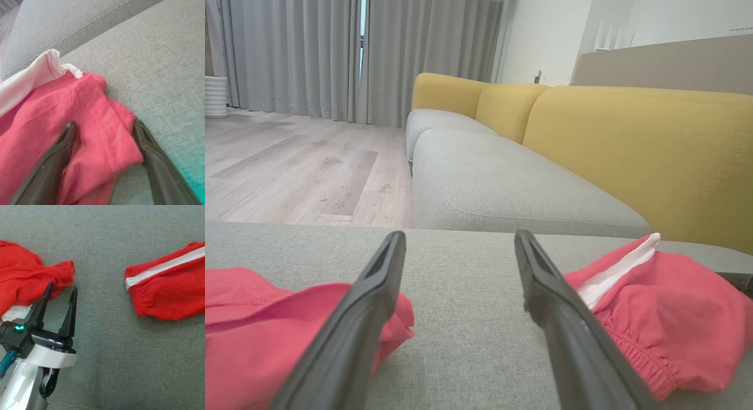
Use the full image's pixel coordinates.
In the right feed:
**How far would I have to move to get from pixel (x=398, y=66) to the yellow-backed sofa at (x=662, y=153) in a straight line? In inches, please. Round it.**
122 inches.

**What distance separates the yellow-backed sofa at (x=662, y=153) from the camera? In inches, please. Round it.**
31 inches.

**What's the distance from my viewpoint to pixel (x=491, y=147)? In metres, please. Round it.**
1.10 metres.

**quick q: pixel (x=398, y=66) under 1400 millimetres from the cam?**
No.

